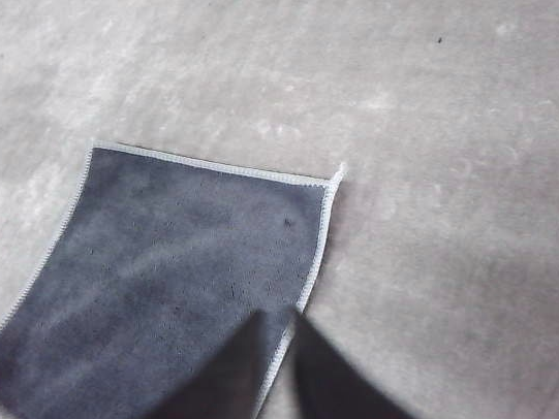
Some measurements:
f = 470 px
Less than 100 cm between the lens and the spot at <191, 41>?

Yes

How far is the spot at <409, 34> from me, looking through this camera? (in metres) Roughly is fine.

0.33 m

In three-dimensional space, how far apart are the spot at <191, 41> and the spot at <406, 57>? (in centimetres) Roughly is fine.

22 cm

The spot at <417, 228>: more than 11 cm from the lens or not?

Yes

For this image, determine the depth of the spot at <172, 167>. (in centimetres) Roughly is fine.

38 cm

